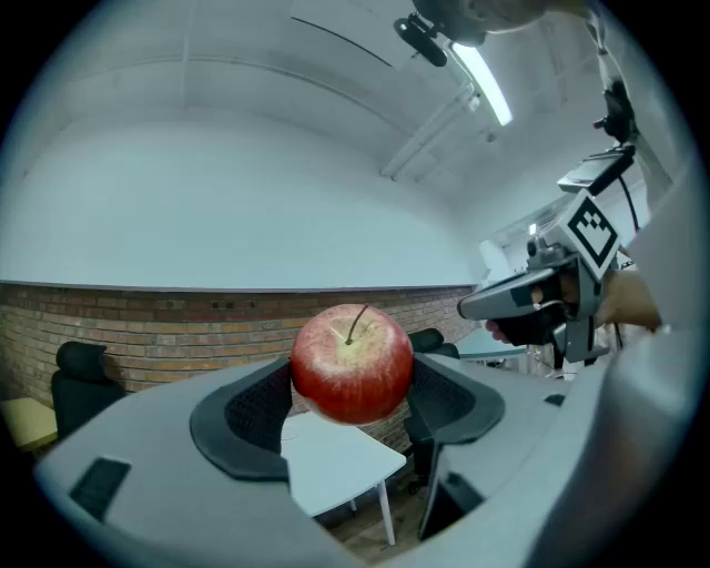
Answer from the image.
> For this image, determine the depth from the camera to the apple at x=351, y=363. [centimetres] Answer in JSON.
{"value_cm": 7.2}
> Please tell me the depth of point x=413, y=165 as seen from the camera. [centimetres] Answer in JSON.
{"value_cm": 190.0}
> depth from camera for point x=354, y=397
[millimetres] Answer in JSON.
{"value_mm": 67}
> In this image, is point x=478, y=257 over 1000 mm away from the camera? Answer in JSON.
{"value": true}
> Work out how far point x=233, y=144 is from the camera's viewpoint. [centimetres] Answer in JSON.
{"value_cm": 81.6}
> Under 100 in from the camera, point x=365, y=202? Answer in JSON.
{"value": true}
